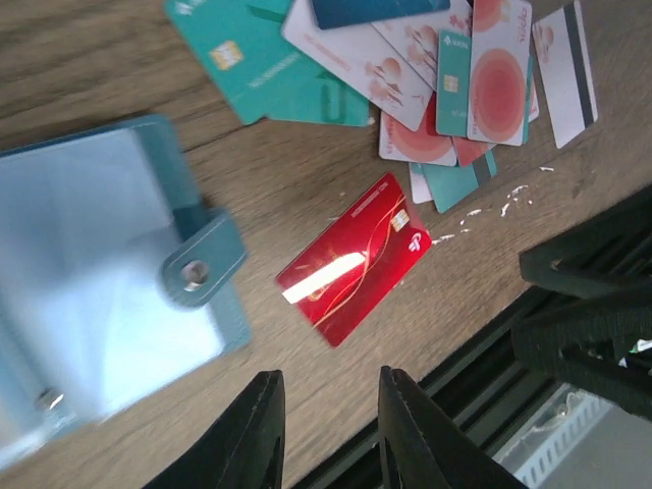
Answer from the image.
Across the image, toward the blue card at (338, 17), which way does the teal card at (451, 183) need to go? Left or right?
=> left
Could you work out how the blue card at (338, 17) must move to reach the white card at (354, 53), in terms of the camera's left/right, up/down and forward/back?
=> right 0.3 in, then down 0.5 in, then forward 0.3 in
which way does the teal card at (451, 183) move in the image to get to the white card at (354, 53), up or down?
=> up
With a forward move of 2.6 in, do the fingertips end up short of where they'd be level with the teal card at (451, 183)?
=> yep
